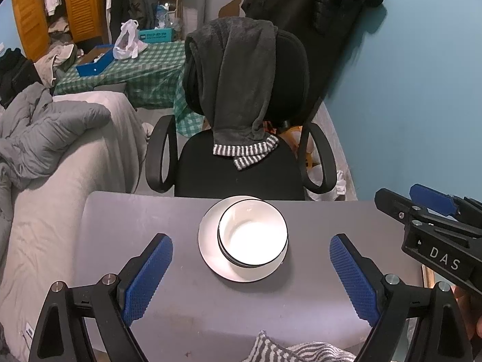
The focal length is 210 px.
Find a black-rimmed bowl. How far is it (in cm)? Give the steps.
Pixel: (253, 237)
Edge pixels: (217, 237), (287, 228)
Span in pixels = sqrt((287 - 217)^2 + (237 - 228)^2) = 71 px
Real span ≈ 11.2 cm
Distance from the camera = focal length * real span / span in pixels = 210 * 11.2 / 71 = 33.1 cm
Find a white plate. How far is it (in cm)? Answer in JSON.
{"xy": [210, 254], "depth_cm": 37.6}
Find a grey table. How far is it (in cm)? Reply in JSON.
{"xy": [122, 220], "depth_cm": 40.1}
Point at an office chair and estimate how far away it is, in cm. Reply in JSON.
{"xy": [241, 168], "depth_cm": 77.7}
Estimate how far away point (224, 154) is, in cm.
78.6
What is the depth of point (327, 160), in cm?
65.6
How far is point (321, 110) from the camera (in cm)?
120.4
